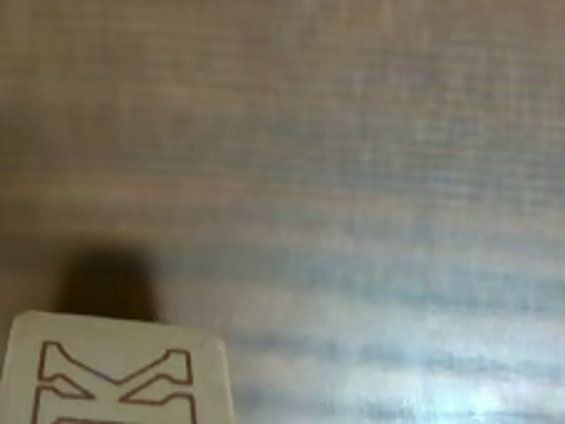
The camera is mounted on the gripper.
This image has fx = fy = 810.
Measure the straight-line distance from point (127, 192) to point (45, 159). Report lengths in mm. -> 13 millimetres
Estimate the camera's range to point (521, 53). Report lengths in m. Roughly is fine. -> 0.13 metres
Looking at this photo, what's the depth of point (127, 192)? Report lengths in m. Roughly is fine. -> 0.12 metres
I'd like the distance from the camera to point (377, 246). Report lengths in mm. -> 135 millimetres
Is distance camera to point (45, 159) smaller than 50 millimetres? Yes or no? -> no
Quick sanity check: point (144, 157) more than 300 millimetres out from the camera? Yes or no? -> no
